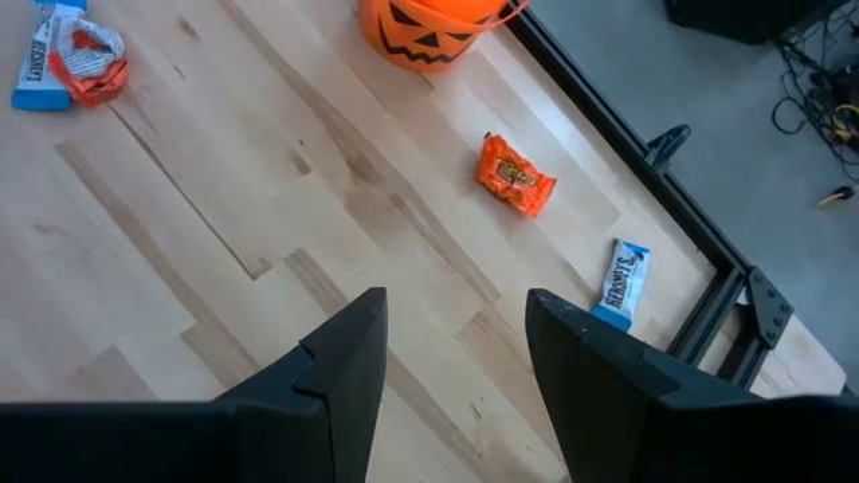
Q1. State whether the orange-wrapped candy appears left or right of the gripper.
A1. right

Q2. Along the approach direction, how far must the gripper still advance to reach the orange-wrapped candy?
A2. 286mm or so.

